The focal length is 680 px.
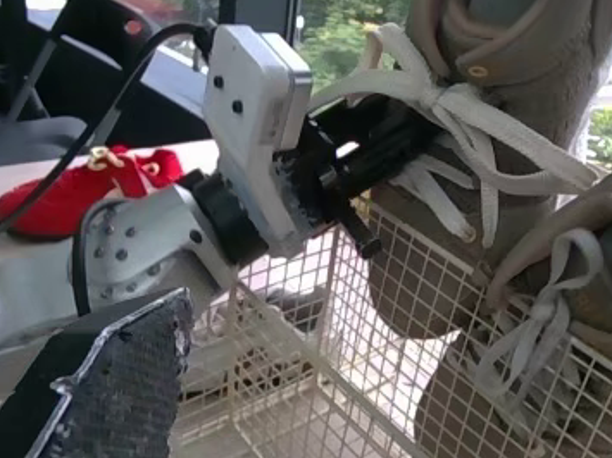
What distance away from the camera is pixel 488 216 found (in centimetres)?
29.8

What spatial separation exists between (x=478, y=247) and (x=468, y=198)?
0.023m

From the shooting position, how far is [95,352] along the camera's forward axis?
3.06 inches

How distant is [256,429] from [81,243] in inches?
8.10

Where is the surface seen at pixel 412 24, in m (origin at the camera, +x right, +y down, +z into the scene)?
(0.047, -0.090, 0.294)

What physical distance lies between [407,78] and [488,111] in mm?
41

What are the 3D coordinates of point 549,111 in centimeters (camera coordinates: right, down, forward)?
(10.3, -5.0, 27.6)

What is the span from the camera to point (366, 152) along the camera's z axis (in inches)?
12.64

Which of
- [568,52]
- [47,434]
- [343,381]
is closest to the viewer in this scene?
[47,434]

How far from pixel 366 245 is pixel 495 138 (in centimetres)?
8.7

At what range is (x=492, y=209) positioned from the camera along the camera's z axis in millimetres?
295

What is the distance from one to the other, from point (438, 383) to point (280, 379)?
133 millimetres

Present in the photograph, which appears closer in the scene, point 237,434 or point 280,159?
point 280,159

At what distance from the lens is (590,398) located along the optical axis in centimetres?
26.8

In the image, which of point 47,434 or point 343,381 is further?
point 343,381

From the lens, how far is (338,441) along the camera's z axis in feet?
1.463

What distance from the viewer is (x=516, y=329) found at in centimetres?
28.6

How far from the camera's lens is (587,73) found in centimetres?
26.6

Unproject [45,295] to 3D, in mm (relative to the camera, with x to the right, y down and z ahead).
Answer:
(-112, 29, 303)

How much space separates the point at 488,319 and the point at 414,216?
6.4 centimetres

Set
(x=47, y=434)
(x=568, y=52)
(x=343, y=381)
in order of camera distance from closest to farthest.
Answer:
1. (x=47, y=434)
2. (x=568, y=52)
3. (x=343, y=381)

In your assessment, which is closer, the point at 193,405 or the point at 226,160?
the point at 226,160

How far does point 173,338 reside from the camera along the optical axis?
0.100 meters
